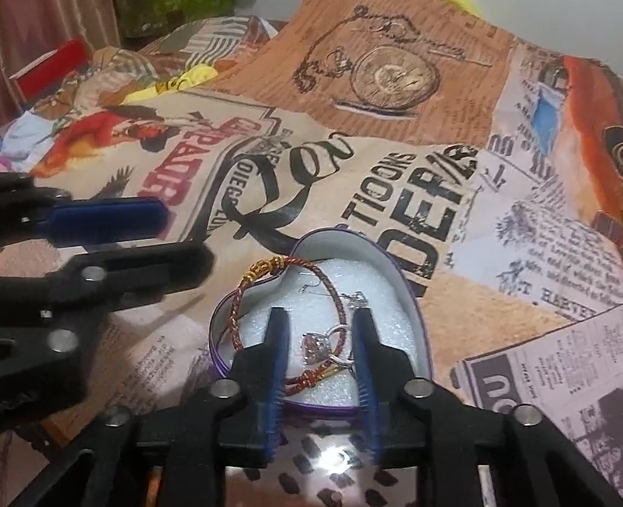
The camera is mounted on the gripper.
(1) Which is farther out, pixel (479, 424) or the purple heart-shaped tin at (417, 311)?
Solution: The purple heart-shaped tin at (417, 311).
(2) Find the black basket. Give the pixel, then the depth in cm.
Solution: No black basket visible.
